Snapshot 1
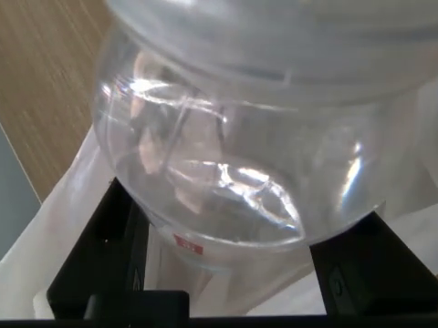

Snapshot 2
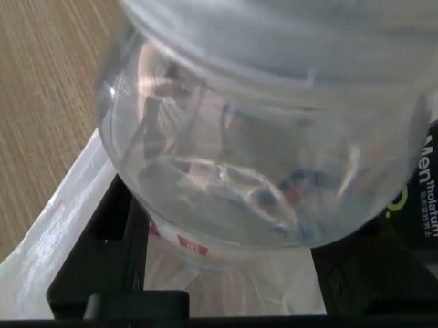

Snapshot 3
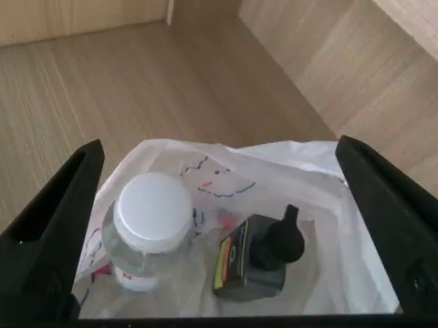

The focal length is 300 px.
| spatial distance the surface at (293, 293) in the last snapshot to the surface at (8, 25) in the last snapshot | 504 millimetres |
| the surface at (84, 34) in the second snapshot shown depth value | 213 millimetres |
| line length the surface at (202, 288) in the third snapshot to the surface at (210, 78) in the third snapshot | 298 millimetres |
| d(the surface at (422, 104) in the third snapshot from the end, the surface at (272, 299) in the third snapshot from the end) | 208 millimetres |
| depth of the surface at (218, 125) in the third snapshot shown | 411 millimetres |
